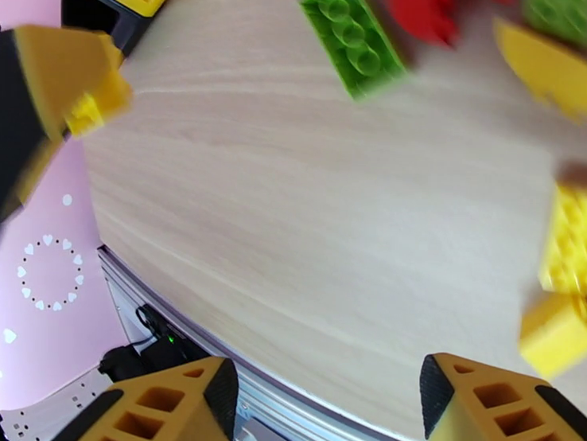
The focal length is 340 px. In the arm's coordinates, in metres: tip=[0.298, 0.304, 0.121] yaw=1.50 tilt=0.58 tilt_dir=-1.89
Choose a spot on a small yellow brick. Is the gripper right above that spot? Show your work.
Small yellow brick: pixel (561, 327)
Where the gripper would land: (435, 237)
Offset right in the image ≈ 0.081 m
Offset up in the image ≈ -0.019 m
Image right, in the arm's axes = (cos(yaw), sin(yaw)) = (cos(1.50), sin(1.50)) = (0.071, 0.997)
Image up, in the arm's axes = (-sin(yaw), cos(yaw)) = (-0.997, 0.071)
Move = offset right × image right + offset up × image up = 0.081 × (0.071, 0.997) + (-0.019) × (-0.997, 0.071) = (0.025, 0.079) m
Goal = tip + move = (0.298, 0.304) + (0.025, 0.079) = (0.323, 0.383) m
Length of the move = √(0.025² + 0.079²) = 0.083 m
Lined up (within 0.02 m)? 0.083 ≥ 0.02, so no
